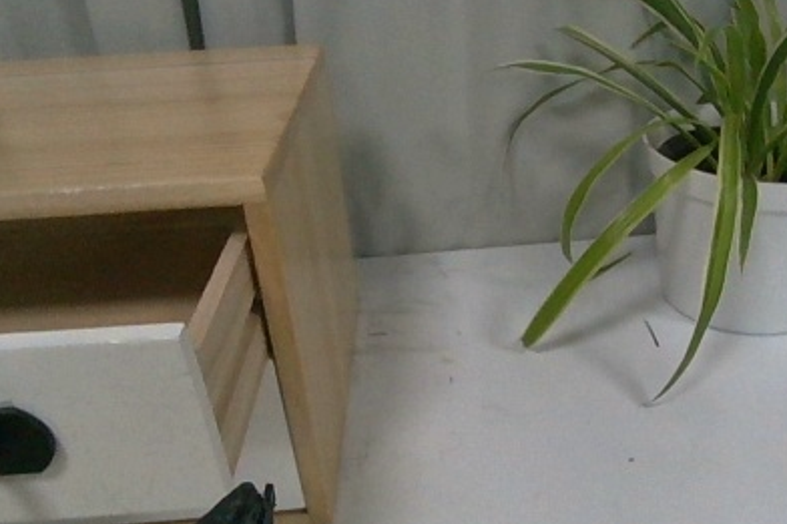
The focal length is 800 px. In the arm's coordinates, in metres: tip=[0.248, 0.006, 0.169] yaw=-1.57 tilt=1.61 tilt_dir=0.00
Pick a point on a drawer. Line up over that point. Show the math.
Drawer: pixel (51, 416)
Spot straight below the gripper: below the picture
Offset right in the picture ≈ -0.160 m
Offset up in the picture ≈ 0.142 m
Picture right, in the arm's axes = (cos(yaw), sin(yaw)) = (cos(-1.57), sin(-1.57)) = (0.001, -1.000)
Picture up, in the arm's axes = (-sin(yaw), cos(yaw)) = (1.000, 0.001)
Move = offset right × picture right + offset up × picture up = -0.160 × (0.001, -1.000) + 0.142 × (1.000, 0.001) = (0.142, 0.160) m
New position = tip + move = (0.248, 0.006) + (0.142, 0.160) = (0.390, 0.166) m
Distance to move = √(0.142² + 0.160²) = 0.214 m
Already lined up (within 0.02 m)? 0.214 ≥ 0.02, so no
